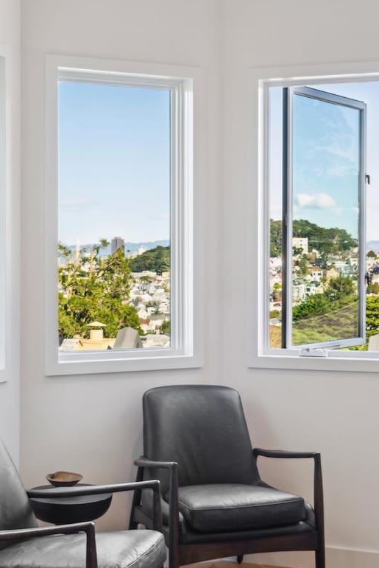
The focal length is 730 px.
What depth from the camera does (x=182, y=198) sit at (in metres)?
3.75

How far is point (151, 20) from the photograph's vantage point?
3546 mm

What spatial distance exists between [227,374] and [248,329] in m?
0.26

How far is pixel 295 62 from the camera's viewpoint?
140 inches

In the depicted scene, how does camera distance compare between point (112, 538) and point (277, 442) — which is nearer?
point (112, 538)

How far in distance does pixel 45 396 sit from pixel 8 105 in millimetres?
1335

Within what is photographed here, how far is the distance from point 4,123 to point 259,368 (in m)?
1.67

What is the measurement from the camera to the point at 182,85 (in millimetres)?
3694

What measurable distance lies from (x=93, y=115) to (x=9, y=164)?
1.92ft

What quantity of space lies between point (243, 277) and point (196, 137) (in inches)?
29.2

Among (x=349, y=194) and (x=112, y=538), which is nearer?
(x=112, y=538)

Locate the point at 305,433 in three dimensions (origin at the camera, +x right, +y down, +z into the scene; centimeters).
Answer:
(56, 73, 358)

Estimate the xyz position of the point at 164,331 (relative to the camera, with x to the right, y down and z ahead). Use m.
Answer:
(-0.13, 0.24, 3.78)

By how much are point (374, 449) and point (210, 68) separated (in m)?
2.02

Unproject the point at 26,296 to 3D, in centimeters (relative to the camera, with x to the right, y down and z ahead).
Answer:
(-75, 6, 339)

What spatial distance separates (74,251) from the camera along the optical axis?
361 centimetres

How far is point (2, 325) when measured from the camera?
3226mm

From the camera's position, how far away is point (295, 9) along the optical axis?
3.55 metres

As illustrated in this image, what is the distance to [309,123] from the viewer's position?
3.76 metres

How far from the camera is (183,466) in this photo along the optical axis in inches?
131

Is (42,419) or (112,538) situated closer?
(112,538)
